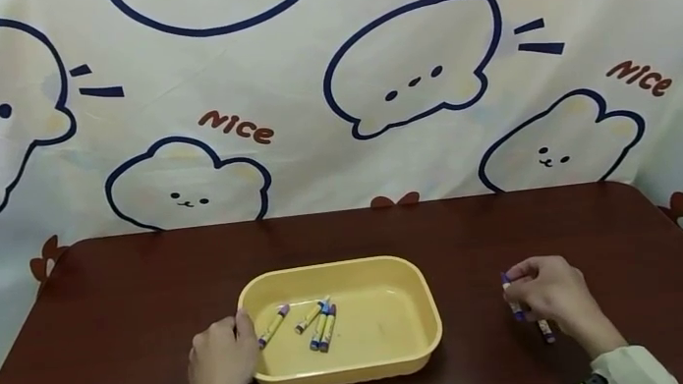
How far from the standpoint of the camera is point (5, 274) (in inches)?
24.39

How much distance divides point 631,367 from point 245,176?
1.741 feet

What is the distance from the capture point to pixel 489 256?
0.75 metres

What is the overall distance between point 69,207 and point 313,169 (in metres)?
0.39

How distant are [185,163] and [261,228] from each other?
20.2 cm

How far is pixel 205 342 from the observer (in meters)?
0.54

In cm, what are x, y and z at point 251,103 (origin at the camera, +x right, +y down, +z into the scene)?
(-12.4, -13.6, 63.0)

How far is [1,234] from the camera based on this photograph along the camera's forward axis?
1.973 feet

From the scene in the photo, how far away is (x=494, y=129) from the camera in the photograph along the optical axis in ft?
2.44

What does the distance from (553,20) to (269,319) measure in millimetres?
600

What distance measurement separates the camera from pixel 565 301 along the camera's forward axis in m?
0.50

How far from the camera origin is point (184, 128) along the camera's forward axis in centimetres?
64.7

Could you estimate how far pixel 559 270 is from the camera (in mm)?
541

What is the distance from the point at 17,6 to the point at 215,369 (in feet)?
1.70

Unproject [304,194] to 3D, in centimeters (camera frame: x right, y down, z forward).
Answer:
(-6.2, 0.3, 79.6)

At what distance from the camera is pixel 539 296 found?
1.708ft

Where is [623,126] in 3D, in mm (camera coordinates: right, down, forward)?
(454, -119, 767)
